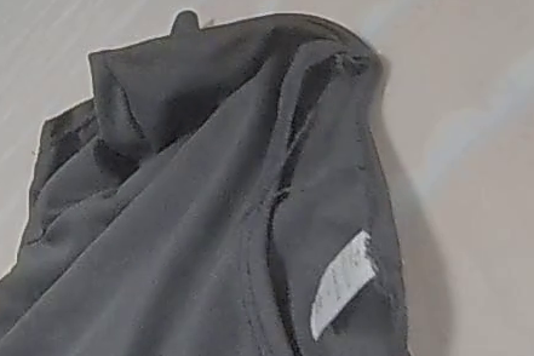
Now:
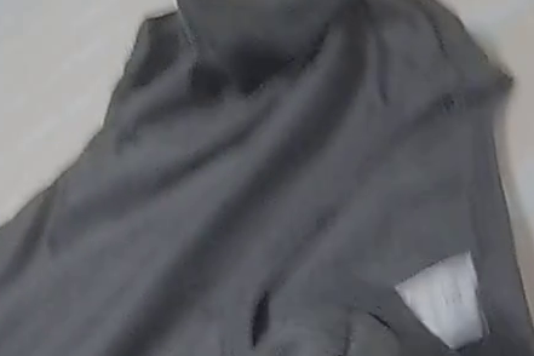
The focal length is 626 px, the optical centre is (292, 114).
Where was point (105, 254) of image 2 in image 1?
[54, 347]
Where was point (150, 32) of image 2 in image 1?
[53, 135]
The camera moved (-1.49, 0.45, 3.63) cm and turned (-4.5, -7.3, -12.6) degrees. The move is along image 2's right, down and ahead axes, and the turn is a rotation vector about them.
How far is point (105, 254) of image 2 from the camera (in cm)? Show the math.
Same point in image 1: (54, 347)
Lens distortion: too large to triangulate
Depth ≈ 24.2 cm
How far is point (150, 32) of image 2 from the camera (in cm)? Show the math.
Same point in image 1: (53, 135)
Lens distortion: too large to triangulate
Depth ≈ 33.2 cm
